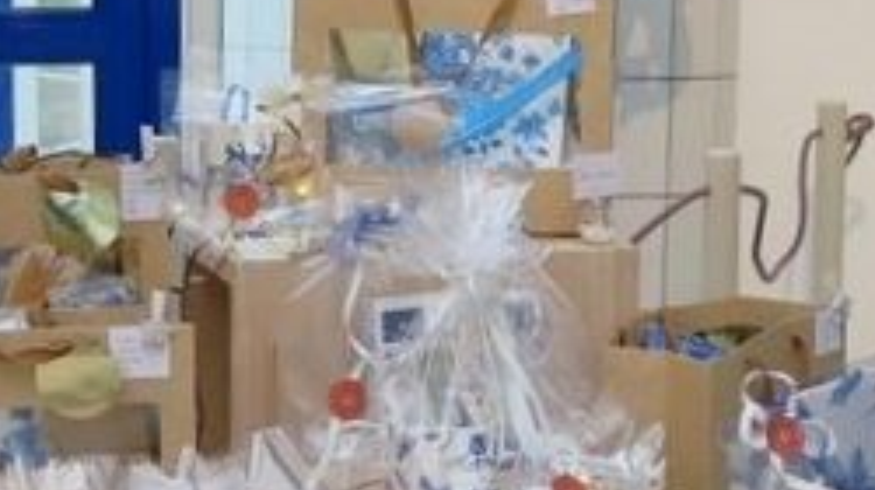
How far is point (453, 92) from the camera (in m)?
2.301
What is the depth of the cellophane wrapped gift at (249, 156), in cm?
215.2
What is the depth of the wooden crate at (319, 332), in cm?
196.0
